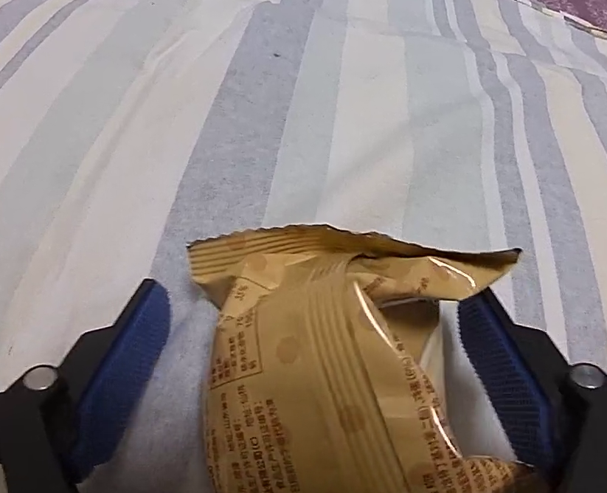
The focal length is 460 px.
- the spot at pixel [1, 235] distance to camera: 12.9 cm
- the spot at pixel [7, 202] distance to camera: 13.6 cm
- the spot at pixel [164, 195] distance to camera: 14.7 cm
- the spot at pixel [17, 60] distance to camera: 17.7 cm
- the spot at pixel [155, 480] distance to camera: 10.0 cm
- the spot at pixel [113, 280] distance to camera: 12.8 cm
